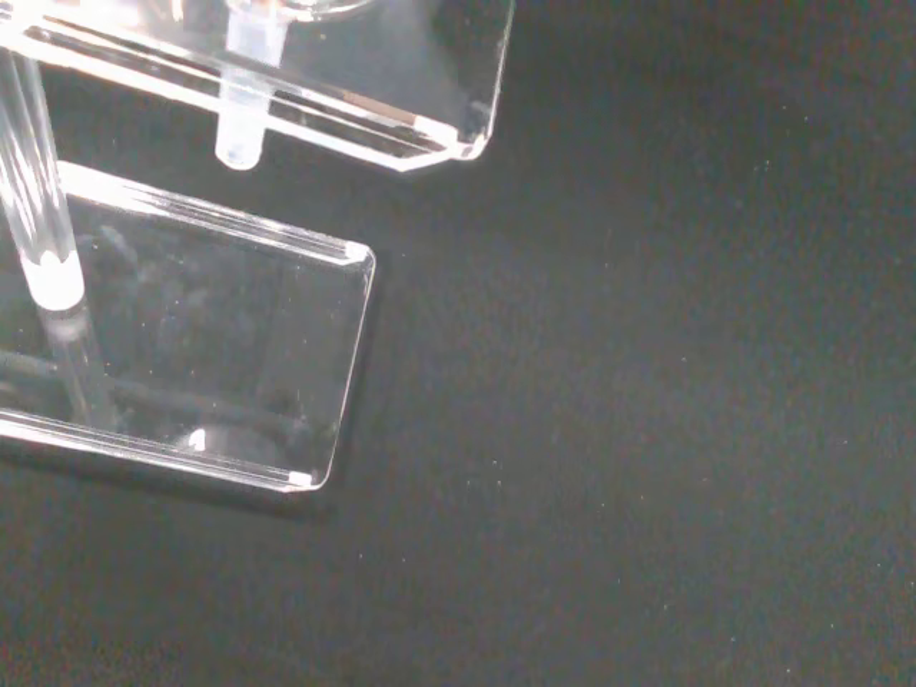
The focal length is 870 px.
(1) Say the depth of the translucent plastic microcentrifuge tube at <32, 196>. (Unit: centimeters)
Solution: The translucent plastic microcentrifuge tube at <32, 196> appears at a camera distance of 23.8 cm.
